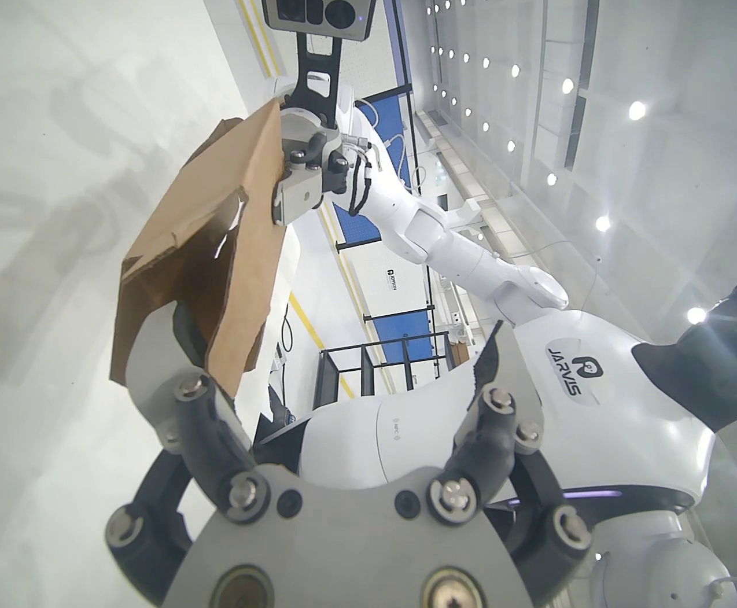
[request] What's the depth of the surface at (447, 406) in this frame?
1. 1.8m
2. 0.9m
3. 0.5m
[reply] 3.
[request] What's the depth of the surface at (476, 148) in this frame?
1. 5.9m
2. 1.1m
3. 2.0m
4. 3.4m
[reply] 1.
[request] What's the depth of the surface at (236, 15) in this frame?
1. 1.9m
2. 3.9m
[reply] 1.
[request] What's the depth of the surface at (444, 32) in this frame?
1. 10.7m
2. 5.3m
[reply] 2.
